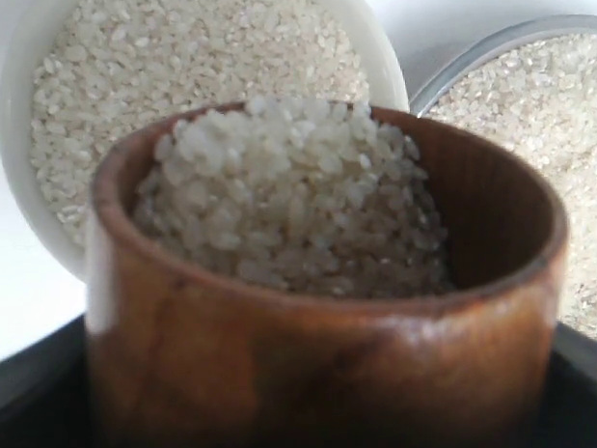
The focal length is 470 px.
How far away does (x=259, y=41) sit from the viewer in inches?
6.27

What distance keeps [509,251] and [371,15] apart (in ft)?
0.341

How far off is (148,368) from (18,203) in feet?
0.340

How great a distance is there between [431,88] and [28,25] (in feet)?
0.459

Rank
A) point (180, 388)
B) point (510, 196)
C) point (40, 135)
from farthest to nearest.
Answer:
point (40, 135)
point (510, 196)
point (180, 388)

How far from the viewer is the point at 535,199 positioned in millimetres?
87

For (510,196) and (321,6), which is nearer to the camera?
(510,196)

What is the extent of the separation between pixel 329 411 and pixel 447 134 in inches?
2.70

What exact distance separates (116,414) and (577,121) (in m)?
0.198

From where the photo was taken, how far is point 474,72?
19.1 cm

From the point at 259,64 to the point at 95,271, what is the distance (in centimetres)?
11.2

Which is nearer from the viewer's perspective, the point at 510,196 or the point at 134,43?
the point at 510,196

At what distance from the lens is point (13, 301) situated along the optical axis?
0.186 m

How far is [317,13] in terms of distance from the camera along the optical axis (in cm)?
16.2

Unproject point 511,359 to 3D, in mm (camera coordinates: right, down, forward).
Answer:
(28, 18, 65)

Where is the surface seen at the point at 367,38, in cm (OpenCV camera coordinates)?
(2.4, -6.5, 16.3)

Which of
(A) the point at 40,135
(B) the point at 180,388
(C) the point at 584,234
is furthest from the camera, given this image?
(C) the point at 584,234

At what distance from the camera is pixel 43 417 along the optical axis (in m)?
0.072

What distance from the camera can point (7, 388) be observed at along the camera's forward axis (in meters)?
0.069

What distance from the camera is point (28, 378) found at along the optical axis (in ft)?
0.237

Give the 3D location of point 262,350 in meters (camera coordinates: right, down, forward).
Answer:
(-0.004, 0.015, 0.056)

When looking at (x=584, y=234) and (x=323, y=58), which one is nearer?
(x=323, y=58)

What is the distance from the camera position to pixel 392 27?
215mm
